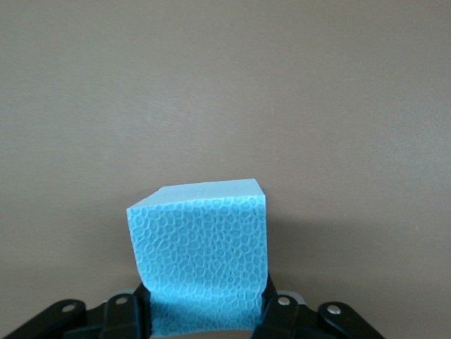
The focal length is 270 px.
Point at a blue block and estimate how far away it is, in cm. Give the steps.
Position in the image: (198, 234)
Edges: (136, 263), (266, 252)
Size in the image = √((266 − 136)² + (263 − 252)²) = 130 px
Actual size ≈ 5.5 cm
Distance from the camera = focal length × actual size ÷ size in the image = 270 × 5.5 ÷ 130 = 11.4 cm
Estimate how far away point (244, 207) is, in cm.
11.4
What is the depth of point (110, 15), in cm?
18.0
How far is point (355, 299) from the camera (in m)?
0.187
